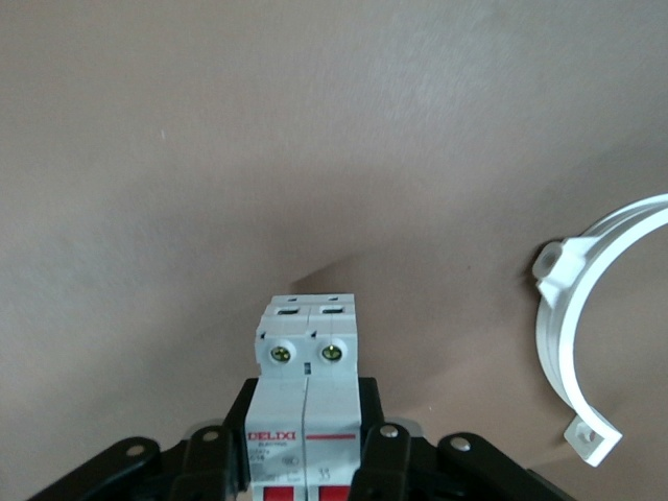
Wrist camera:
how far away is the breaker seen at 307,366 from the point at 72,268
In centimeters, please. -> I'd say 13.1 centimetres.
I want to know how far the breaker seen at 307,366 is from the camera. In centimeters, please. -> I'd say 13.5 centimetres.
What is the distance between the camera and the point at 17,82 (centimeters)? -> Approximately 17.0 centimetres.
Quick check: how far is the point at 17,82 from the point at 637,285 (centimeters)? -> Just about 29.4 centimetres.
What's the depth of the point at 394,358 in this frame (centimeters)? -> Around 20.0 centimetres.
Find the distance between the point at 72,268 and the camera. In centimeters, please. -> I'd estimate 18.9 centimetres.
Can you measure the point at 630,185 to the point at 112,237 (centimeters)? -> My estimate is 23.8 centimetres.
